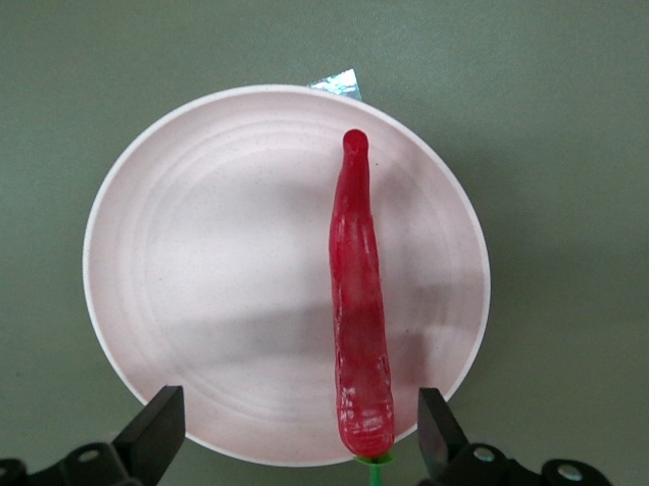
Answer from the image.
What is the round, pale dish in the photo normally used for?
It is normally used for serving or holding food.
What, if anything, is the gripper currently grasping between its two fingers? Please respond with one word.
Nothing
Is the separation between the plate seen at column 202, row 305 and the camera under 0.3 m?
Yes
what is distance of the red chili pepper seen at column 361, row 305 to the camera
0.178 m
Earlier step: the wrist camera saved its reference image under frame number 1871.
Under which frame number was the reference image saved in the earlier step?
Frame number 1871
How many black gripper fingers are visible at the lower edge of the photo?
Two fingers
